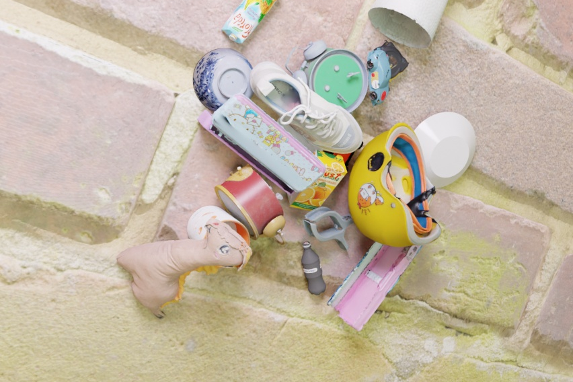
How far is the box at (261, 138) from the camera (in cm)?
106.0
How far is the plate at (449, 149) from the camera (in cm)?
130.4
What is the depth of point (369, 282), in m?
1.21
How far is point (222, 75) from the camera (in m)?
1.04
